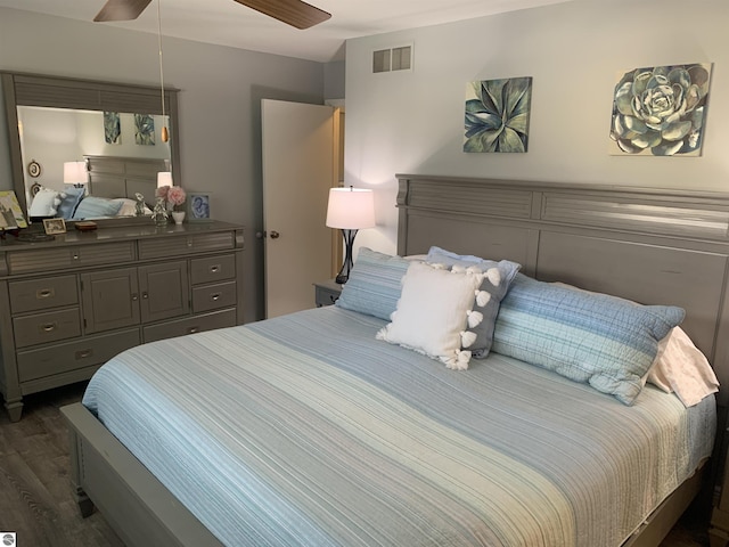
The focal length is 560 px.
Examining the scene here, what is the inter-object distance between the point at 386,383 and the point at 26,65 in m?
3.01

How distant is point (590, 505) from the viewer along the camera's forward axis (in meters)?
1.58

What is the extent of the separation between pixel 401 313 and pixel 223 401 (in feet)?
2.95

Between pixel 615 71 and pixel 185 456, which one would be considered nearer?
pixel 185 456

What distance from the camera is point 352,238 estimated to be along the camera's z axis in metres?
3.86

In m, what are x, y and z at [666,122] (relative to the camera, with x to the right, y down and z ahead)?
(1.35, -0.67, 2.49)

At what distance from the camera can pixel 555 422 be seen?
6.02 ft

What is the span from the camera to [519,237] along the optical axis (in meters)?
2.98

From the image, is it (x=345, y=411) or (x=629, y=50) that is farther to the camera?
(x=629, y=50)

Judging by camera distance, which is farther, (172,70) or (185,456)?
(172,70)

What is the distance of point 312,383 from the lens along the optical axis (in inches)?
81.6

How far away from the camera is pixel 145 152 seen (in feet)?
13.1

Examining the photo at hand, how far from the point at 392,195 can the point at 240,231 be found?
1.16m

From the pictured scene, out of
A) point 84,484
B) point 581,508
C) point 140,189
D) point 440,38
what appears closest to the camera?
point 581,508

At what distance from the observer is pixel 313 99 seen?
4.88m

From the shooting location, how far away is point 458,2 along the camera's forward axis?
9.45ft

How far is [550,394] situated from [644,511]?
47 cm

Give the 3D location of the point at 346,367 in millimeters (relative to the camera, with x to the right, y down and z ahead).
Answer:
(-71, 376, 2229)

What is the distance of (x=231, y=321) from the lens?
414cm

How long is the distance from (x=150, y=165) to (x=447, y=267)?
251cm

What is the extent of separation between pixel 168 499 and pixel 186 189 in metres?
2.98

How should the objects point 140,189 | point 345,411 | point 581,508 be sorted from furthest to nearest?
point 140,189 → point 345,411 → point 581,508

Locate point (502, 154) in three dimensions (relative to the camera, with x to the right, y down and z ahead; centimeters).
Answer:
(77, -66, 312)
